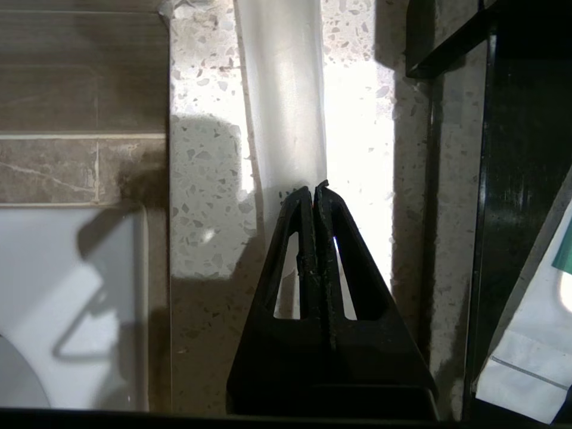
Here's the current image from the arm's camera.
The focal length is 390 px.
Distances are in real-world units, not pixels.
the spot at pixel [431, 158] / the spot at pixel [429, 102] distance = 26 mm.
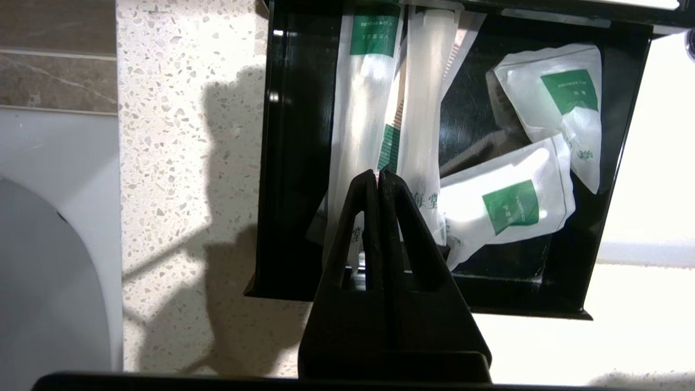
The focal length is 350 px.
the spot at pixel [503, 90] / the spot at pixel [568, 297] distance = 139 mm.
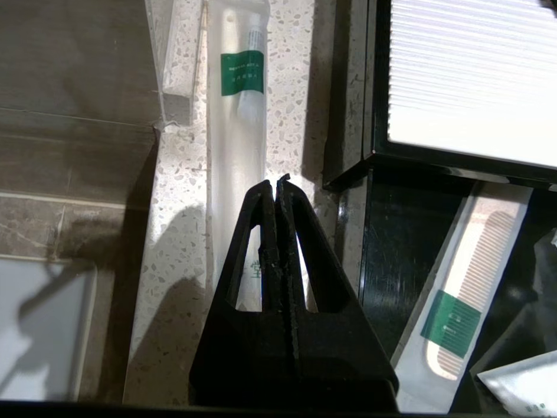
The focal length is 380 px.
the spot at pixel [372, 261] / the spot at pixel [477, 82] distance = 107 mm.
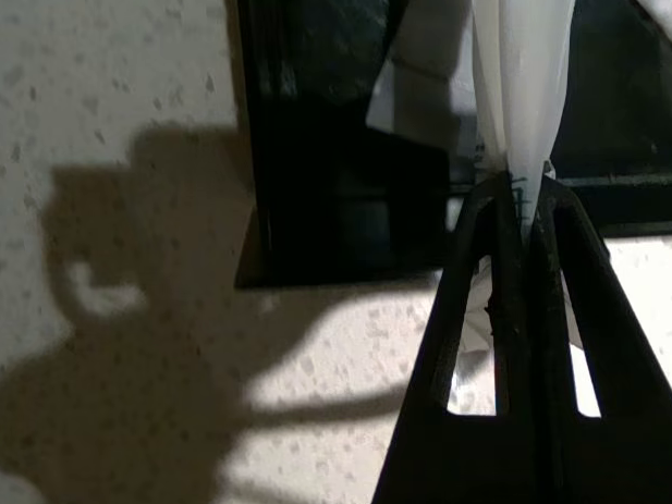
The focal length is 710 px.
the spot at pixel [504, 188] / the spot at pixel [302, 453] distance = 145 mm.
